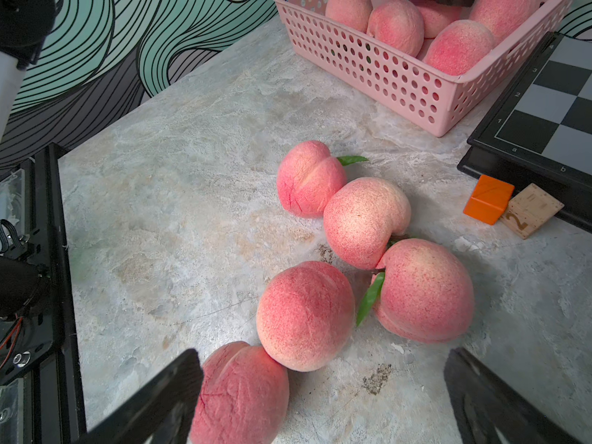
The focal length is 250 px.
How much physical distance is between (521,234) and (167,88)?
1.977 feet

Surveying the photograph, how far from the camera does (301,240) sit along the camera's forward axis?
0.284 meters

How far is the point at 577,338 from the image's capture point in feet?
0.575

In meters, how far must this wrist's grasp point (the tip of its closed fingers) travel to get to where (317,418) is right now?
0.154

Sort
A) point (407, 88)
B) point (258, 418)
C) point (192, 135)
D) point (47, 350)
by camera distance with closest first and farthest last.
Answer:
point (258, 418) < point (407, 88) < point (47, 350) < point (192, 135)

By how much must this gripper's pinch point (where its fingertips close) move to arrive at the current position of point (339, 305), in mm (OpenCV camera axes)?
(24, 7, 87)

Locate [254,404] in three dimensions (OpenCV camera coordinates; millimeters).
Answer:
(-27, 114, 171)

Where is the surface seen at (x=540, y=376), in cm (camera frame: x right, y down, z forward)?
(18.7, 11.0, 17.4)

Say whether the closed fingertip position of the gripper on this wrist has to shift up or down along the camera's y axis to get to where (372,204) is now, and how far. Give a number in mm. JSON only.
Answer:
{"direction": "up", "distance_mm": 63}

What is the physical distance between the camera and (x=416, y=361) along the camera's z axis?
0.203 m

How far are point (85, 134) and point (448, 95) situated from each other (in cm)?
66.6

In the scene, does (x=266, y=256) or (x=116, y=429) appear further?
(x=266, y=256)

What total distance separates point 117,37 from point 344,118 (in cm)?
45.0

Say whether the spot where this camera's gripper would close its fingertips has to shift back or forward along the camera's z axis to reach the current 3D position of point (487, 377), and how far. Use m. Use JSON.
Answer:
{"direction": "back", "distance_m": 0.023}

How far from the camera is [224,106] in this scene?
0.436 metres

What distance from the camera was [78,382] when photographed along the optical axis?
0.292 m

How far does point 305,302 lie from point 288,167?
124 millimetres

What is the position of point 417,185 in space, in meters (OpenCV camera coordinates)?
(0.138, -0.038, 0.270)

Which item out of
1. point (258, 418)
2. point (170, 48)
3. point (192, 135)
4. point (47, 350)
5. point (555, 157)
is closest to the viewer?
point (258, 418)

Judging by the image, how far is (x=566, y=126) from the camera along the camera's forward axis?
0.208 meters

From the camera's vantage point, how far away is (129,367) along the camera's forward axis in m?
0.281

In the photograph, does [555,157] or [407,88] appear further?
[407,88]

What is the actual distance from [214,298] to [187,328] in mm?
38

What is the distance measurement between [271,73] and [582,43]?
1.346 ft

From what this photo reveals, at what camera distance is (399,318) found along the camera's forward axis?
0.171m

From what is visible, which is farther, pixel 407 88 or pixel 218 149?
pixel 218 149

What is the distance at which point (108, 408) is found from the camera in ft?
0.887
